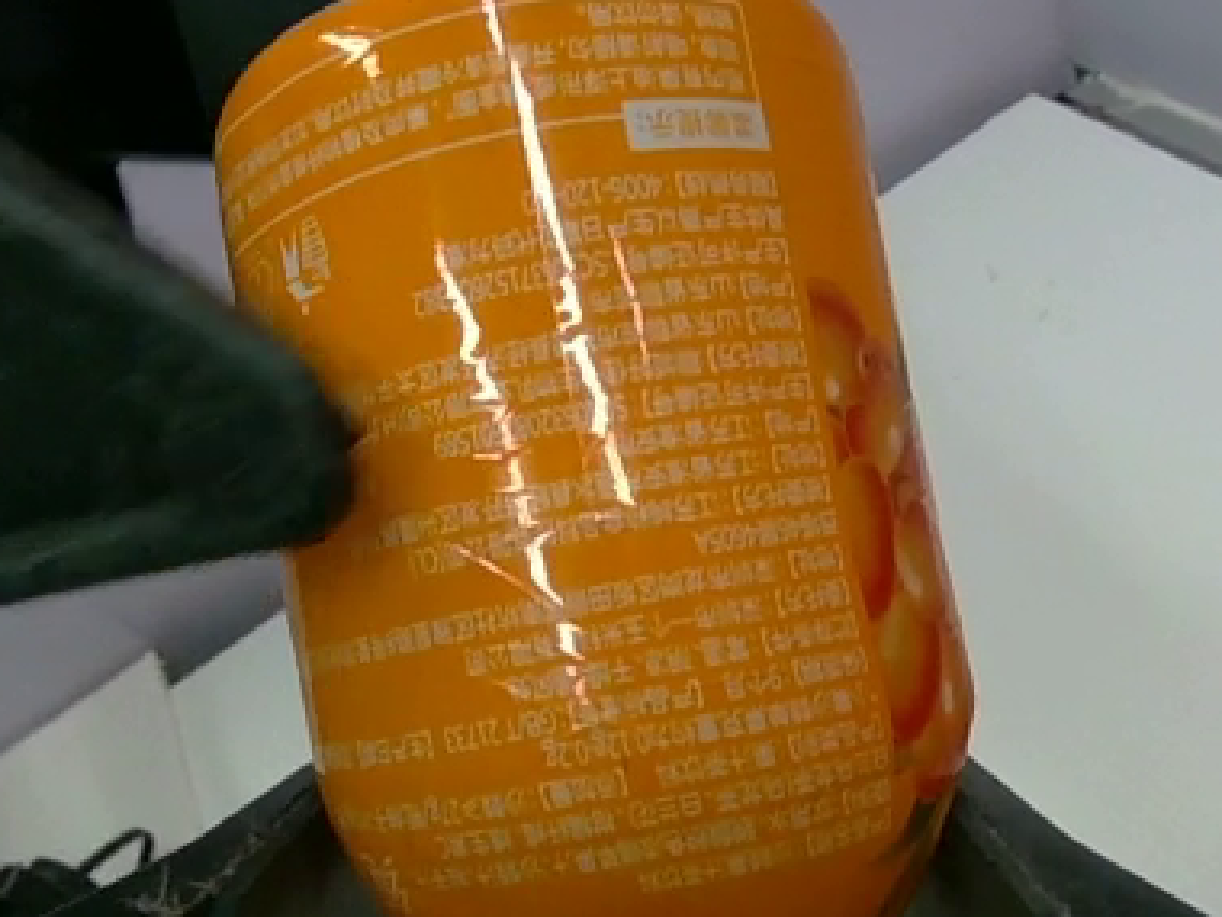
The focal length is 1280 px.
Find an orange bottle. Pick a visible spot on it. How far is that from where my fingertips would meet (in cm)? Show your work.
Where the fingertips would meet: pixel (646, 759), depth ~ 14.9 cm
Orange bottle: pixel (590, 458), depth ~ 9.8 cm
Ahead = object depth - fingertip depth = 9.8 - 14.9 = -5.1 cm
Right of the fingertips ~ -0.3 cm
Down from the fingertips ~ -3.0 cm
Distance = sqrt(ahead**2 + right**2 + down**2) = sqrt((-5.1)**2 + (-0.3)**2 + (-3.0)**2) = 5.9 cm
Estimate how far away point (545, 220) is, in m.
0.099
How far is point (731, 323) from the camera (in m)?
0.102
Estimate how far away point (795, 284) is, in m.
0.105
